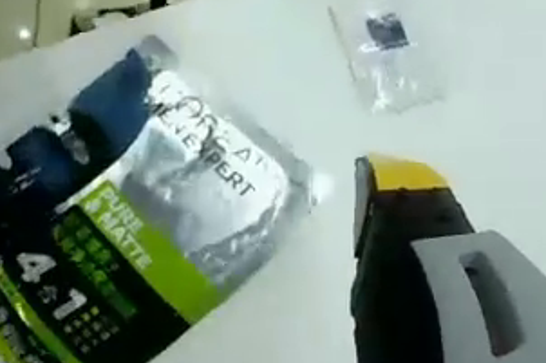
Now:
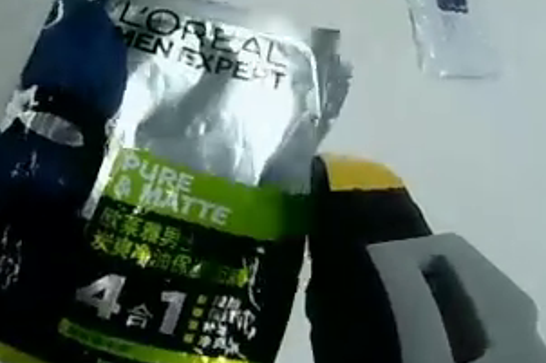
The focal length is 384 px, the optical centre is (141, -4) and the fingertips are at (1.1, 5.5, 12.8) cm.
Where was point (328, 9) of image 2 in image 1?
[268, 83]
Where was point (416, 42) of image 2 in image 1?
[356, 88]
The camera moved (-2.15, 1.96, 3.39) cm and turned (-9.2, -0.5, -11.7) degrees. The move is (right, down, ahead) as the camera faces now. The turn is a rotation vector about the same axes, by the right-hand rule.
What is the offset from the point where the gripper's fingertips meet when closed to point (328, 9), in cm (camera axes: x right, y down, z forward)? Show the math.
Match in image 1: (268, 83)
Lens distortion: too large to triangulate
Depth by eye ~ 14.5 cm
Right of the camera ~ 7.7 cm
Down from the camera ~ 0.5 cm
From the fingertips = (right, down, depth) - fingertips = (7.7, 0.5, 14.5) - (1.1, 5.5, 12.8) = (6.6, -5.0, 1.7) cm
Would closing now pinch that exact spot? no
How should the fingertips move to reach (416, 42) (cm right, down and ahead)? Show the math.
Match in image 1: (356, 88)
Lens distortion: too large to triangulate
Depth by eye ~ 13.6 cm
Right of the camera ~ 12.1 cm
Down from the camera ~ 2.0 cm
From the fingertips = (right, down, depth) - fingertips = (12.1, 2.0, 13.6) - (1.1, 5.5, 12.8) = (11.0, -3.5, 0.8) cm
Would closing now pinch that exact spot? no
